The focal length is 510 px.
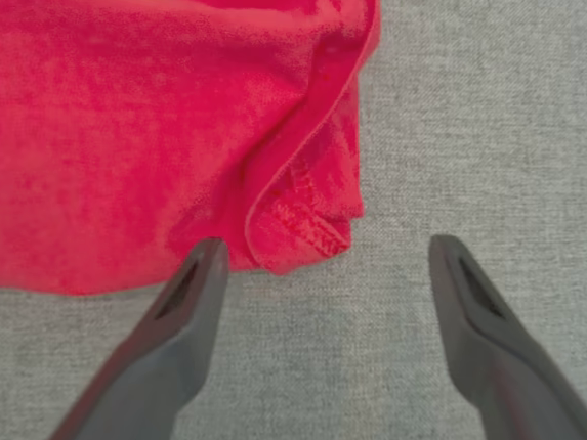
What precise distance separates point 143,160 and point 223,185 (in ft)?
0.065

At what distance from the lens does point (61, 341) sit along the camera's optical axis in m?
0.134

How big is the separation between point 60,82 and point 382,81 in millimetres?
87

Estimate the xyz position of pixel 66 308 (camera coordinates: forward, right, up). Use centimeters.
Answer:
(13.4, -5.9, -2.3)

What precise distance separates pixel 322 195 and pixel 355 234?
23mm

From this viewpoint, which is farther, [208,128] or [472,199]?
[472,199]

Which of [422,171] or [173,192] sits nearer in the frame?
[173,192]

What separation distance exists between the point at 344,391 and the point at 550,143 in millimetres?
98

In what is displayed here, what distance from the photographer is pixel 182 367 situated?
81mm

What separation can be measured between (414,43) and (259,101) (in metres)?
0.061

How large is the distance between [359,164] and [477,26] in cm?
5.9

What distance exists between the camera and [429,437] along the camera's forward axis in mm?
147

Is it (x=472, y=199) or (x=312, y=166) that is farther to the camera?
(x=472, y=199)

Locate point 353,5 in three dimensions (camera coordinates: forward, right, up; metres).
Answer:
(0.114, 0.014, 0.049)

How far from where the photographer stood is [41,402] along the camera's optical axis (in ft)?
0.439

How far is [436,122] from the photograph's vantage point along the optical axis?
15.0 cm

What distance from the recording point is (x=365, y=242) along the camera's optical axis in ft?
0.476

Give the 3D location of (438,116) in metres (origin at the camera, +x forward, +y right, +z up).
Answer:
(0.150, 0.044, 0.031)

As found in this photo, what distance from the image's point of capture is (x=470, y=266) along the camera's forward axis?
9.5cm

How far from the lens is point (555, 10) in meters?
0.159

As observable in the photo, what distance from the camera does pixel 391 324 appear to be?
0.478ft
